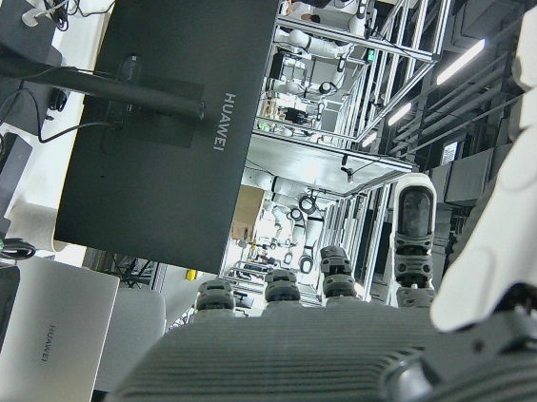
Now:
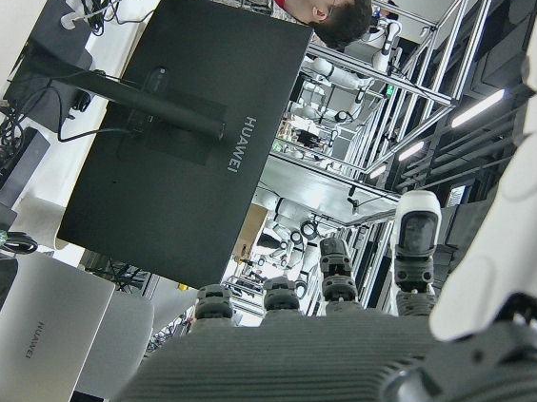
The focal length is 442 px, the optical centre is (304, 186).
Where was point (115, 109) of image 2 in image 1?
[93, 103]
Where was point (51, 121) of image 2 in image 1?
[30, 124]
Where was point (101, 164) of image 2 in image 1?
[87, 161]
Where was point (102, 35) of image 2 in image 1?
[67, 30]
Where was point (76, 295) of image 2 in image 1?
[82, 293]
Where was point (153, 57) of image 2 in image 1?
[123, 45]
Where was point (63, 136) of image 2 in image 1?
[44, 137]
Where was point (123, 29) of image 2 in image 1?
[89, 22]
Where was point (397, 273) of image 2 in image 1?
moved
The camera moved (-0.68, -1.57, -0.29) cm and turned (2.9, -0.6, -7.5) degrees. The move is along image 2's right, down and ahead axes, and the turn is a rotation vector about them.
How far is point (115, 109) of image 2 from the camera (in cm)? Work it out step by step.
In image 1: (93, 103)
Lens distortion: small
Without the rotation = (93, 103) rotated by (-2.9, 0.6, 7.5) degrees = (112, 100)
Shift in y = 100 - 109 = -9 px, too small to triangulate
Depth ≈ 76.9 cm
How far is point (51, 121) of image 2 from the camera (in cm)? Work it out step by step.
In image 1: (30, 124)
Lens distortion: small
Without the rotation = (30, 124) rotated by (-2.9, 0.6, 7.5) degrees = (47, 113)
Shift in y = 113 - 121 = -8 px, too small to triangulate
Depth ≈ 74.0 cm
